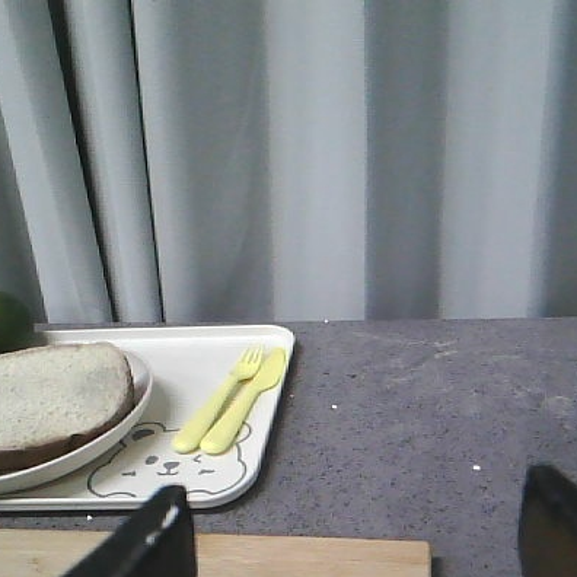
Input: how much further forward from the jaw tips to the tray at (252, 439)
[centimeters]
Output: 38.4 cm
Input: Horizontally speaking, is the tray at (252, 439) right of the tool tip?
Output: no
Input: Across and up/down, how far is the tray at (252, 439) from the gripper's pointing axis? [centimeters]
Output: 7.8 cm to the left, 19.6 cm down
